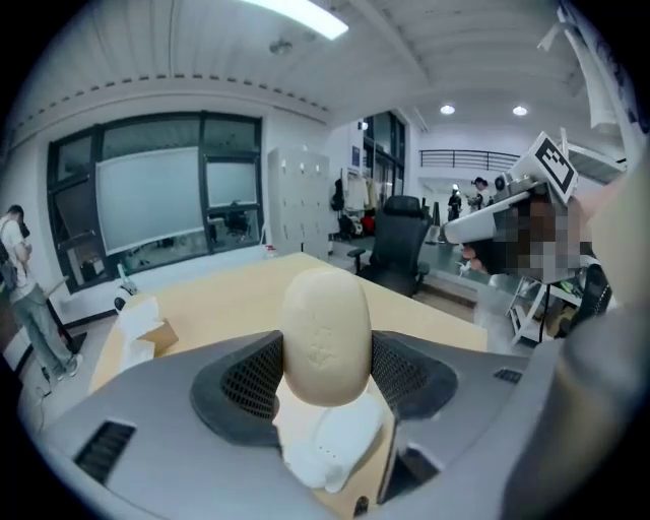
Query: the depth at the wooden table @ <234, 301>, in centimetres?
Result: 49.2 cm.
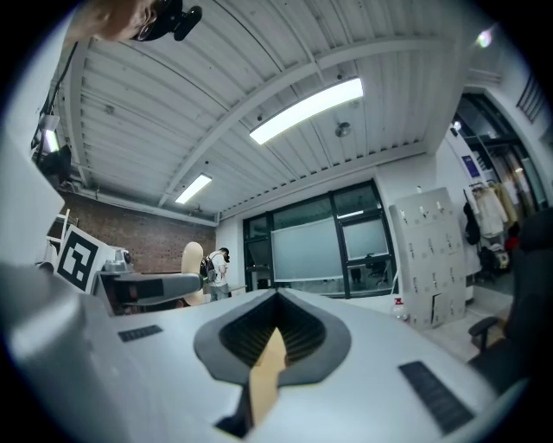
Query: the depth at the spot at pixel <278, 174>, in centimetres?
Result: 251.7 cm.
